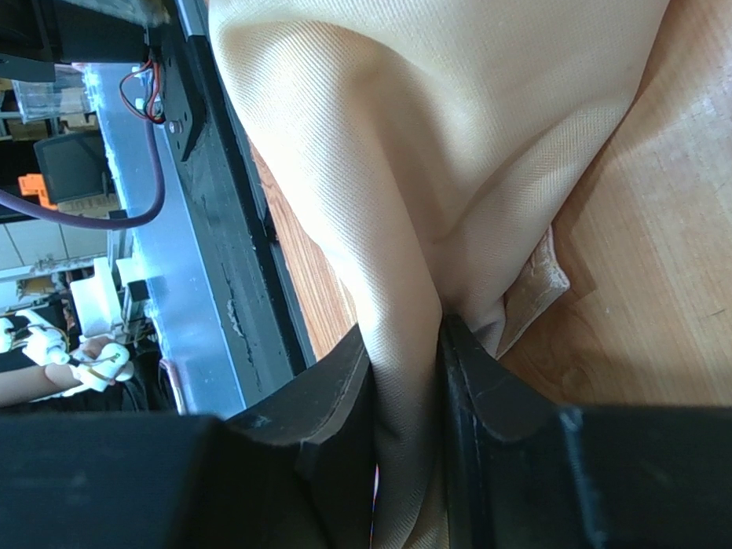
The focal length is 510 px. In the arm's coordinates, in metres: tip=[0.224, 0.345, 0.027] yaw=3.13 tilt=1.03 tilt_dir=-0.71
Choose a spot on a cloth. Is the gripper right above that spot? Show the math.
Cloth: pixel (430, 96)
Spot straight below the gripper: (450, 310)
Gap right in the image: about 0.031 m (as if seen from straight overhead; perspective puts the point's pixel left of the landing spot)
Gap up in the image: about 0.062 m
Image right, in the arm's axes = (cos(yaw), sin(yaw)) = (cos(3.13), sin(3.13)) = (-1.000, 0.012)
Image up, in the arm's axes = (-sin(yaw), cos(yaw)) = (-0.012, -1.000)
Move = gap right * image right + gap up * image up = 0.031 * (-1.000, 0.012) + 0.062 * (-0.012, -1.000) = (-0.032, -0.062) m
New position = tip + move = (0.224, 0.345) + (-0.032, -0.062) = (0.192, 0.283) m
Distance to move = sqrt((-0.032)^2 + (-0.062)^2) = 0.070 m
Lined up (within 0.02 m)? 0.070 >= 0.02, so no
